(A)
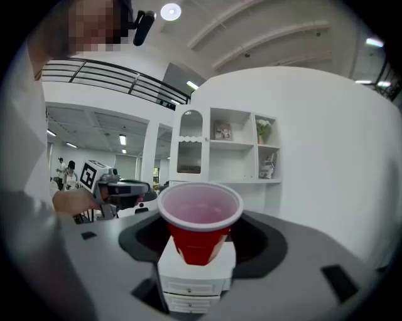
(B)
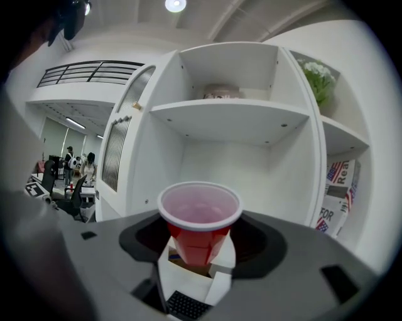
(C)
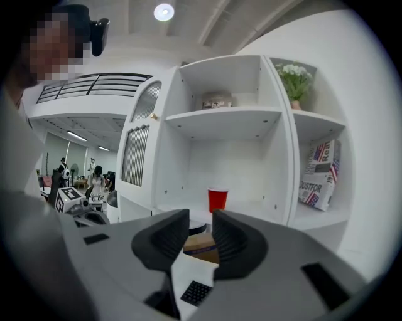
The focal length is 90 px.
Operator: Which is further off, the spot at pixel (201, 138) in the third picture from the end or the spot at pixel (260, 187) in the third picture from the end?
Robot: spot at pixel (260, 187) in the third picture from the end
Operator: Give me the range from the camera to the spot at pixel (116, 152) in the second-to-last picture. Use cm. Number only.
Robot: 26.2
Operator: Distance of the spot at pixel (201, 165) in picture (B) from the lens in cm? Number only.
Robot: 42.3
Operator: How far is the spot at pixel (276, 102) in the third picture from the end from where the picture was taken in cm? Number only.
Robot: 86.6
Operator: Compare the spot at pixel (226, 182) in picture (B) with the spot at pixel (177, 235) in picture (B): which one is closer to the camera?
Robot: spot at pixel (177, 235) in picture (B)
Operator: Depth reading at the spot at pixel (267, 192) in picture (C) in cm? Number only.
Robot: 31.8
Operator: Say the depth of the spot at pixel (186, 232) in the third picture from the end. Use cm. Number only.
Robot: 6.5
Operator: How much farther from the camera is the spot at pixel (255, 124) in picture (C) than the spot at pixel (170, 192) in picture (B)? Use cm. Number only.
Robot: 21.1
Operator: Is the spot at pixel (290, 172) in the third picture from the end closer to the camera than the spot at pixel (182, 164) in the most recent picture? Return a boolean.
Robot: False
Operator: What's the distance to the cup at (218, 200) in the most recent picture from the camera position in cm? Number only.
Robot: 26.6
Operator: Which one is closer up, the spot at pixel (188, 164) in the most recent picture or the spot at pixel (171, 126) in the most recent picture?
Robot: spot at pixel (171, 126) in the most recent picture
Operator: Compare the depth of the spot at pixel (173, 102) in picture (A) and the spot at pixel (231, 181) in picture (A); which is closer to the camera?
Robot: spot at pixel (231, 181) in picture (A)
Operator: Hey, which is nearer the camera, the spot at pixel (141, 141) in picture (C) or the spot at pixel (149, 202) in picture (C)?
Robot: spot at pixel (149, 202) in picture (C)
